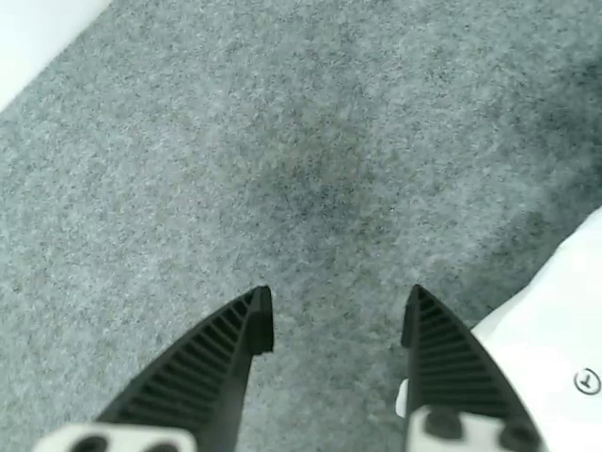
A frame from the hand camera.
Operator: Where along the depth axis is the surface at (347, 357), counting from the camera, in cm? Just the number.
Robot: 22.9
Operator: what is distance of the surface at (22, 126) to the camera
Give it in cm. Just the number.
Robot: 29.4
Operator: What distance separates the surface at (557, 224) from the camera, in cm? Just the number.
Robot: 22.4
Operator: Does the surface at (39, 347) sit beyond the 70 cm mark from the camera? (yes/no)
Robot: no
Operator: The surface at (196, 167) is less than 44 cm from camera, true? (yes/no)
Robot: yes
